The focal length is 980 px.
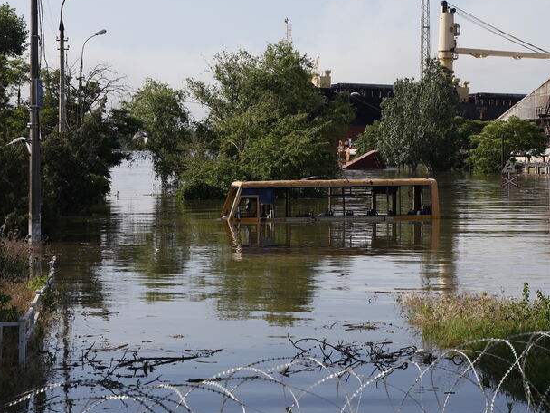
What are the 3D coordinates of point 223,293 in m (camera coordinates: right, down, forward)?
(-1.01, 1.72, 19.36)

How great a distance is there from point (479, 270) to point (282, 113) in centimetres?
5634

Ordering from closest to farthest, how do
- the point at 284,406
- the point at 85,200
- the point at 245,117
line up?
the point at 284,406 < the point at 85,200 < the point at 245,117

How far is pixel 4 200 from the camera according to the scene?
1187 inches

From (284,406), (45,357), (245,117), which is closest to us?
(284,406)

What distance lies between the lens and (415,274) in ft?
72.5

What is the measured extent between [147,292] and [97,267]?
4973 mm

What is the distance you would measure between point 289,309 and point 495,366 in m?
5.64

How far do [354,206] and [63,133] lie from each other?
51.5 feet

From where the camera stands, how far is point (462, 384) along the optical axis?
11.8m

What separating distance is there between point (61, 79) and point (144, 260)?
18418 mm

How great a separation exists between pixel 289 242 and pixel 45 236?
7807mm

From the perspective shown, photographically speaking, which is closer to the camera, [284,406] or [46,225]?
[284,406]

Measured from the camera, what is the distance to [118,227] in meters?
37.9

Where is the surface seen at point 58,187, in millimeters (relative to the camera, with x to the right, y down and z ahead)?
(-9457, -810, 43141)

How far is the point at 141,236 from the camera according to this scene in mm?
33679

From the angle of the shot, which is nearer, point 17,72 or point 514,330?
point 514,330

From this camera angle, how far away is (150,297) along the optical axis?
19.1 m

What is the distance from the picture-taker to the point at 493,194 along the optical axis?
6069 centimetres

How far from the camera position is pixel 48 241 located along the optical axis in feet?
102

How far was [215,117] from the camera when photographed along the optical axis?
243 ft

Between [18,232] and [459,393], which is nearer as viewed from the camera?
[459,393]

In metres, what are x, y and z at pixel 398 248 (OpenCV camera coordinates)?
(3.60, 1.23, 28.42)
